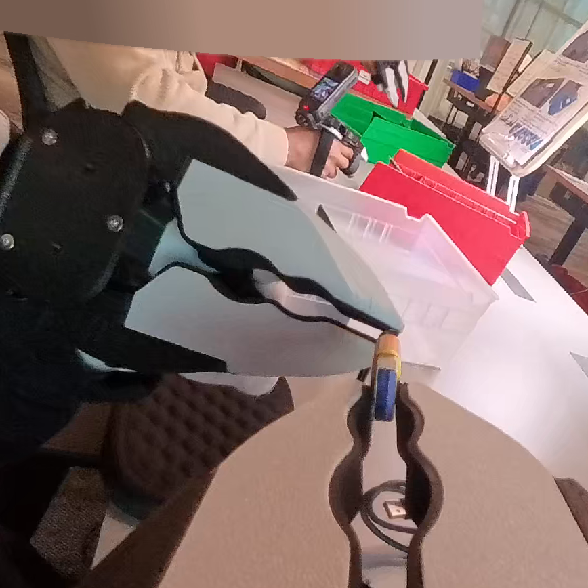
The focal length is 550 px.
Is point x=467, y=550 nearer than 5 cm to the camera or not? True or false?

false

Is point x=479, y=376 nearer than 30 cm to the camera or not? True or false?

false

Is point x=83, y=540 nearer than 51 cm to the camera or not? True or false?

false

